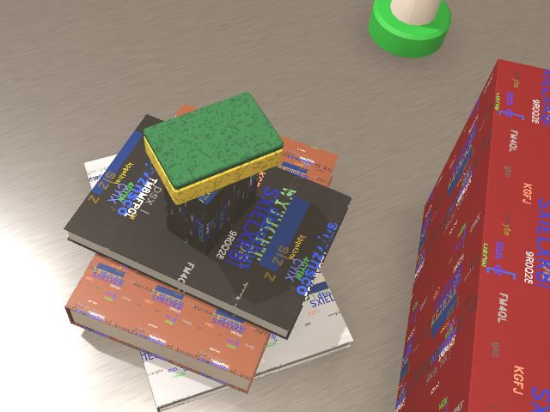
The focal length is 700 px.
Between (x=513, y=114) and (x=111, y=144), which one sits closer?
(x=513, y=114)

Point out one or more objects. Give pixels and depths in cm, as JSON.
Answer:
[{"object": "sponge", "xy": [212, 147], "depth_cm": 48.7}, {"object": "book", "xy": [241, 263], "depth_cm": 55.6}]

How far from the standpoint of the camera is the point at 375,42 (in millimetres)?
800

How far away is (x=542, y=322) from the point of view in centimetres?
40.2

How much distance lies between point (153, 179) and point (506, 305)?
1.022 feet

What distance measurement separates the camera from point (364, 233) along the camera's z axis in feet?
2.166

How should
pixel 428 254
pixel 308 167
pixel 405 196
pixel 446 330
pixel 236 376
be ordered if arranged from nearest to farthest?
pixel 446 330
pixel 236 376
pixel 428 254
pixel 308 167
pixel 405 196

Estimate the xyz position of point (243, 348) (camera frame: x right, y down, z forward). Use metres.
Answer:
(-0.024, 0.110, 0.537)

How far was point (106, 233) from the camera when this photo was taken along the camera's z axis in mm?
560

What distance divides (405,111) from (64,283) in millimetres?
392

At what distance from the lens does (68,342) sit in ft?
1.890

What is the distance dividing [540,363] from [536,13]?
58.5 centimetres

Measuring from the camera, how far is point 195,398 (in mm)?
559

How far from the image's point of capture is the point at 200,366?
547 millimetres

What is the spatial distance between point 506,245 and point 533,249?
16mm

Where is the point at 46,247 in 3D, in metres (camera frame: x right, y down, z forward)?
(-0.207, 0.038, 0.622)

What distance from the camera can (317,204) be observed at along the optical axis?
593 millimetres

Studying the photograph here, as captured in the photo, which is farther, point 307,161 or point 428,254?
point 307,161
